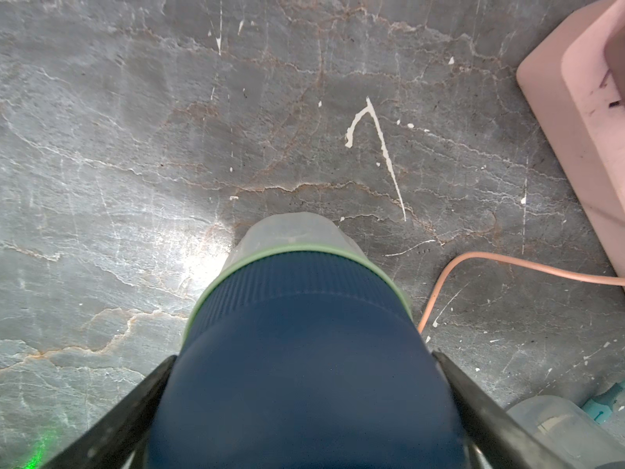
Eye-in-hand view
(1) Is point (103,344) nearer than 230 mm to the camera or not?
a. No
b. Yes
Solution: b
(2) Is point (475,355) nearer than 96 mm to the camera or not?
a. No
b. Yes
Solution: a
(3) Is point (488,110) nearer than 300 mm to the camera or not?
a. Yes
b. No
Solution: a
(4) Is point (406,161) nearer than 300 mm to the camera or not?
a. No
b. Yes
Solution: b
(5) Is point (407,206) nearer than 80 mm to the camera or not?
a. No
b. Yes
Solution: a
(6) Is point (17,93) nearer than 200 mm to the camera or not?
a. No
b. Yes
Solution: b
